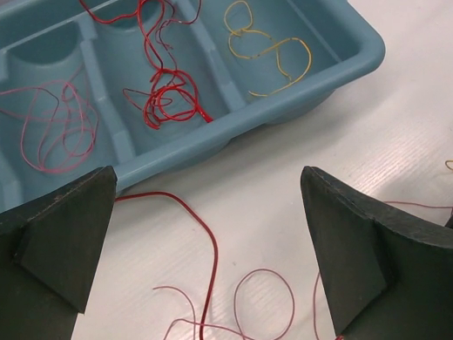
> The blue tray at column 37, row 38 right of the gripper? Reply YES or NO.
NO
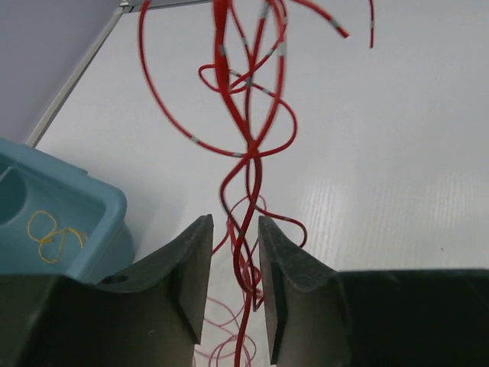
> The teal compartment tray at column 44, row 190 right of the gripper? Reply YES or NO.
NO
